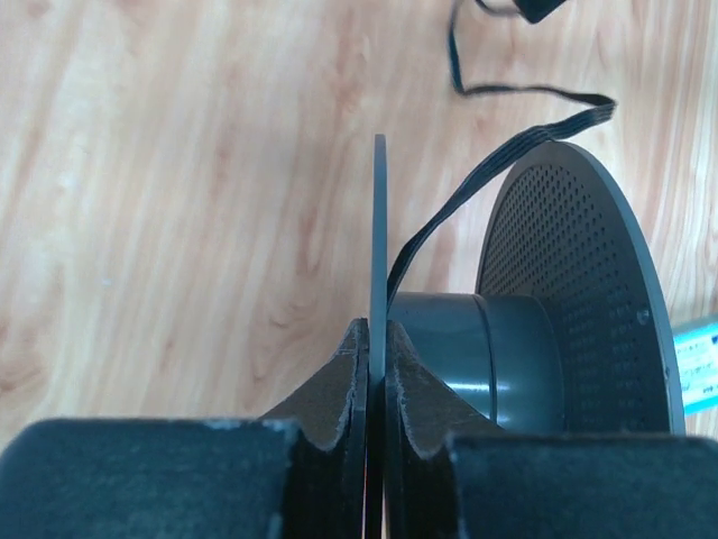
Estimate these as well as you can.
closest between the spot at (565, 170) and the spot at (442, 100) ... spot at (565, 170)
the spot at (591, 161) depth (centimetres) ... 14.0
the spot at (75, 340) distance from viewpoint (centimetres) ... 35.6
